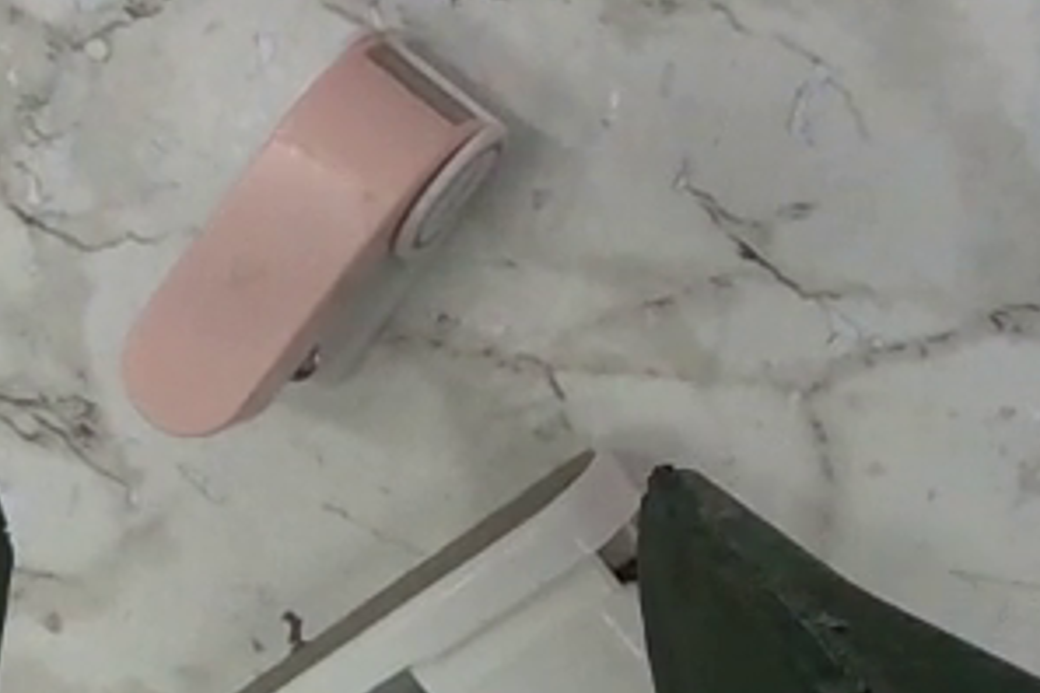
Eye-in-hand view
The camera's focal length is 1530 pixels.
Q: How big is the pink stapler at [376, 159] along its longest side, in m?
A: 0.067 m
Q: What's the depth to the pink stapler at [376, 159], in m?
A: 0.221 m
